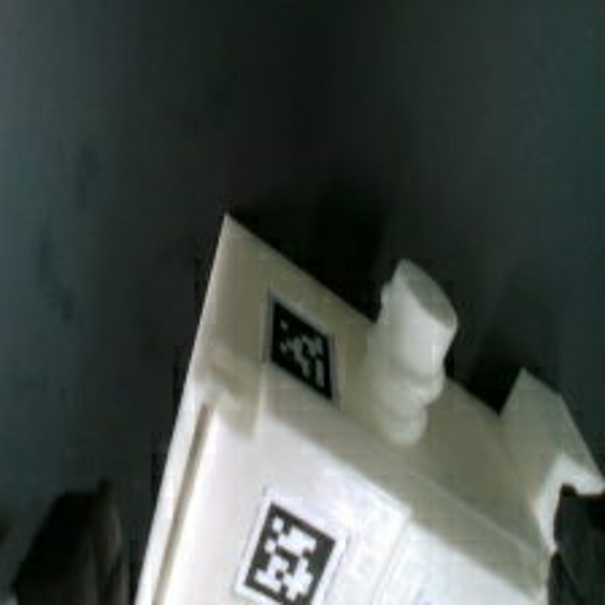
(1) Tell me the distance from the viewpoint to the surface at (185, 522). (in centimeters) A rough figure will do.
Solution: 11 cm
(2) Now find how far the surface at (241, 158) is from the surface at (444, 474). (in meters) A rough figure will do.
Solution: 0.09 m
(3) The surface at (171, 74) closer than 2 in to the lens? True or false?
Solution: False
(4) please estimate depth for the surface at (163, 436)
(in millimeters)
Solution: 179 mm
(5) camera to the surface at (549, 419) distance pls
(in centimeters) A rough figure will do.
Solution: 16 cm
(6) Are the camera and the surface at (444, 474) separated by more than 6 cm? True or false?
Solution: True
